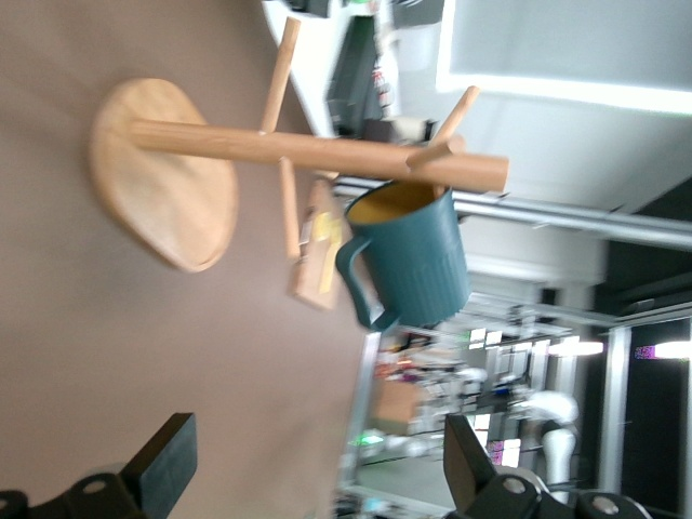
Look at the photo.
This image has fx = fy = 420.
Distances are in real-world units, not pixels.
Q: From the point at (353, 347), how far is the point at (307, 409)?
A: I get 62 cm.
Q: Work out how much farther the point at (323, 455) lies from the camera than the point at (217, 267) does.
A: Around 94 cm, I think.
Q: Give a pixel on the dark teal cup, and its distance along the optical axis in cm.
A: (416, 261), 30 cm
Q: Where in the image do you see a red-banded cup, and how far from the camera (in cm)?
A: I can't see the red-banded cup here.
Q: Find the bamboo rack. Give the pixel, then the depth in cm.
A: (161, 173), 37 cm
